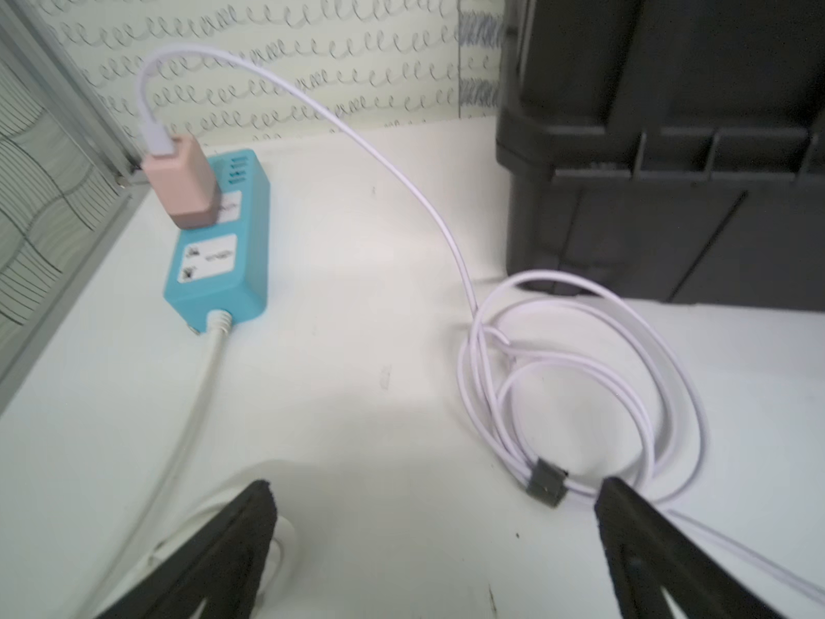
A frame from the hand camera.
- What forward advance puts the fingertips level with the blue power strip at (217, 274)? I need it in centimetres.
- Estimated 13.8 centimetres.
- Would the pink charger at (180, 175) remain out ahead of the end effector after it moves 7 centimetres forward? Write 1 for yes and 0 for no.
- 1
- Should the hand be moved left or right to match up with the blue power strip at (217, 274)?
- Left for the blue power strip at (217, 274).
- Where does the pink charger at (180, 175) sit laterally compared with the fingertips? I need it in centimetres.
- 15.9 centimetres to the left or so.
